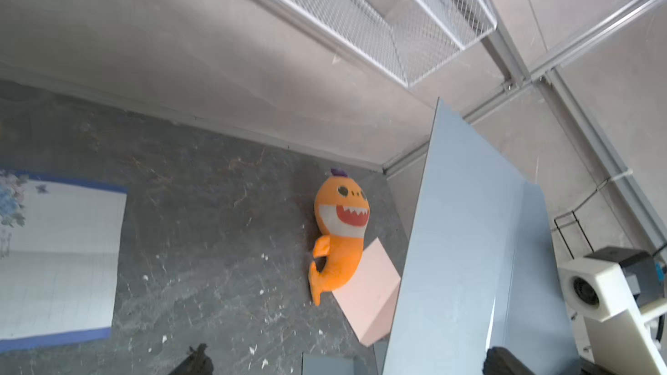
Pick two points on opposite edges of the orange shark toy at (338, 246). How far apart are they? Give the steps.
Physical size ≈ 20.5 cm
Opposite edges: (335, 288), (345, 172)
Size in pixels = √((345 - 335)² + (288 - 172)²) = 116 px
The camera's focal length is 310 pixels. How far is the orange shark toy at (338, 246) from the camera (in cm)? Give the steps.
Distance from the camera = focal length × physical size / size in pixels = 310 × 20.5 / 116 = 54.8 cm
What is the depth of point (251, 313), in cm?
43.3
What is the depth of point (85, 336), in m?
0.298
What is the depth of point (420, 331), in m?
0.148
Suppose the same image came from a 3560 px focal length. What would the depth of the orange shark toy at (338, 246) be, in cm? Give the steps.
Distance from the camera = focal length × physical size / size in pixels = 3560 × 20.5 / 116 = 629.1 cm
